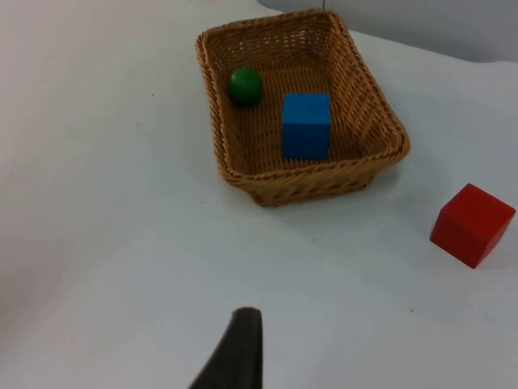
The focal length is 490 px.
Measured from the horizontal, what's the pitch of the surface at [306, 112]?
1 deg

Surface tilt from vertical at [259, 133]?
88 deg

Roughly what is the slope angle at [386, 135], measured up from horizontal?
76 deg

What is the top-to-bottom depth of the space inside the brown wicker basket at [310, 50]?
2.2 in

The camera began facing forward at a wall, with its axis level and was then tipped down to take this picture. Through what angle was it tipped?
48 deg

